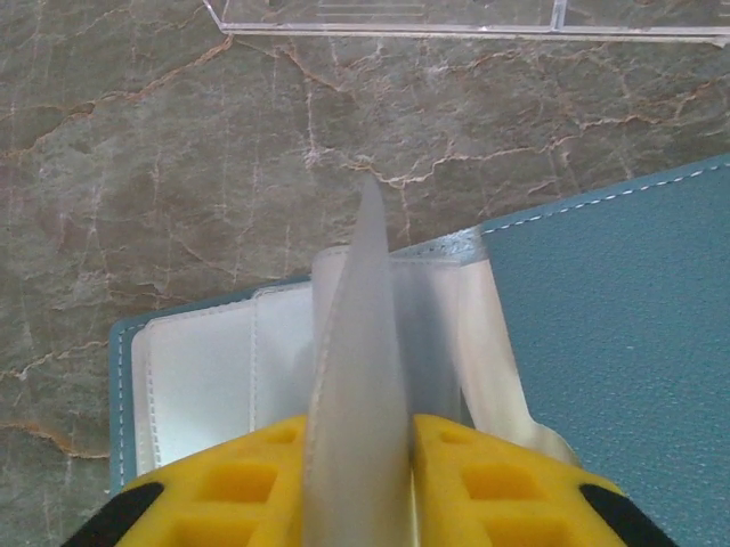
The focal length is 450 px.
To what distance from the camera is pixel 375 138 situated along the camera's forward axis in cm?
11.7

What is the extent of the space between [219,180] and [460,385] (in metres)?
0.086

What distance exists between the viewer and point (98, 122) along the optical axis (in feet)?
0.476

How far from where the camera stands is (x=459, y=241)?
10.5cm

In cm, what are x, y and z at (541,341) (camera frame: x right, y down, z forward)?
(3.6, 1.5, 9.4)

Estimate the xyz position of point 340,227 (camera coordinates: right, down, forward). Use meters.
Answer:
(-0.007, -0.011, 0.114)

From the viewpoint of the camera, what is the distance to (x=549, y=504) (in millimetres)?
59

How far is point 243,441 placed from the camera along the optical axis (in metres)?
0.077

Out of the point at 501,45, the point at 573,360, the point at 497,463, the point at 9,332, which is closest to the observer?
the point at 497,463

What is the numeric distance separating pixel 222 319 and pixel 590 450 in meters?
0.083

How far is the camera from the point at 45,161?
14.8 cm

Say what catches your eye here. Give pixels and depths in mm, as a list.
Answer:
- card holder (622,285): 93 mm
- desk (160,138): 137 mm

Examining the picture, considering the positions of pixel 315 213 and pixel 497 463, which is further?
pixel 315 213

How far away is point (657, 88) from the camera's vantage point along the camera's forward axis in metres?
0.100

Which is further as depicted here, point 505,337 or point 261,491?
point 505,337

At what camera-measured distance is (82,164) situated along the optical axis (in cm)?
14.3

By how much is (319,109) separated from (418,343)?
7.0 centimetres

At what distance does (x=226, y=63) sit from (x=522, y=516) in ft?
0.456
